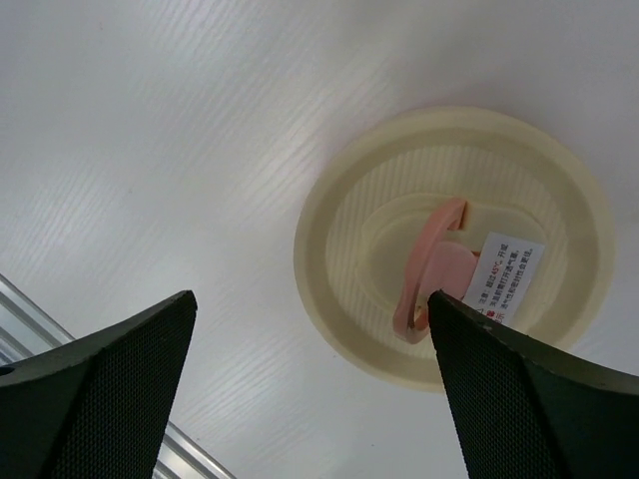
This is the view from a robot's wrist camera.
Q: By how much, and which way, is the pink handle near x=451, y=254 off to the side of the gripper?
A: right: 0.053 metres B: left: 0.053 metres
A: A
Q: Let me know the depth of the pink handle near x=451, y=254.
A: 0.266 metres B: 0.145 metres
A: B
